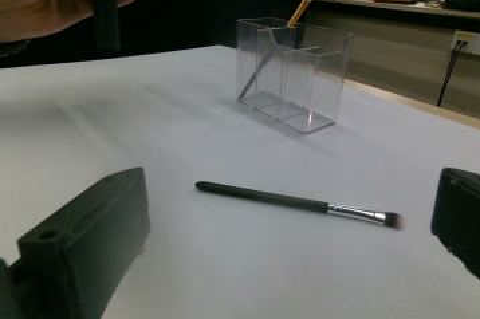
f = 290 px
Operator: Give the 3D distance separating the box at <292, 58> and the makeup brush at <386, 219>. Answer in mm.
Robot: 179 mm
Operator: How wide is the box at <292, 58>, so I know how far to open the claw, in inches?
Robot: 5.2 in
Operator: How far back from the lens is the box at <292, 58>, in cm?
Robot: 29.4 cm
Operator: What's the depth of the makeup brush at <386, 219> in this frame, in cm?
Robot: 20.3 cm
